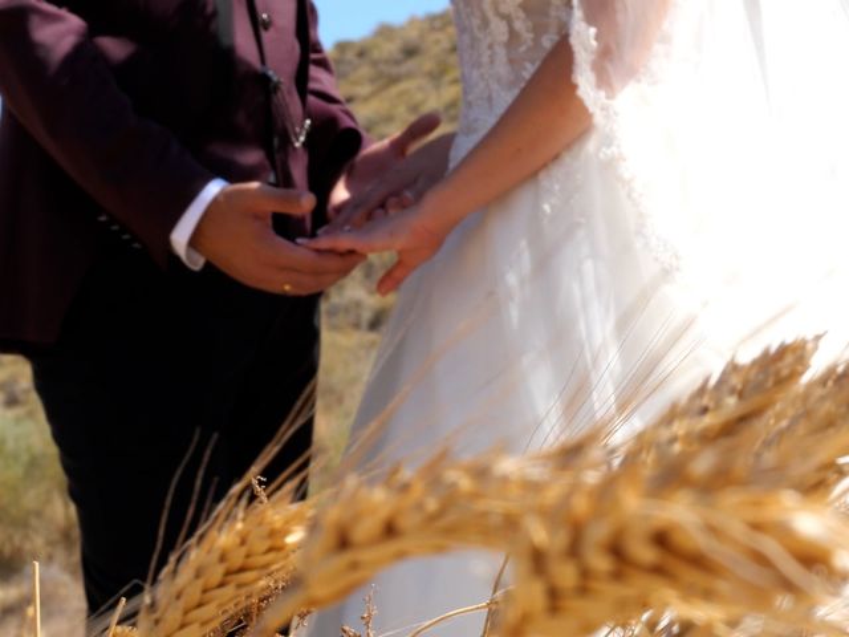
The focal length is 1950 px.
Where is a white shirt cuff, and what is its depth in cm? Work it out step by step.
Pixel: (193, 223)
Endpoints: (182, 260), (212, 179)
Span in the image = sqrt((212 - 182)^2 + (260 - 179)^2) = 86 px
Real span ≈ 10.5 cm
Distance = focal length * real span / span in the image = 1950 * 10.5 / 86 = 238.1 cm
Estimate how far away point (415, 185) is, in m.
2.53
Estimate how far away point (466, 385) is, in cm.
227.6
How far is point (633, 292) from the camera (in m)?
2.18
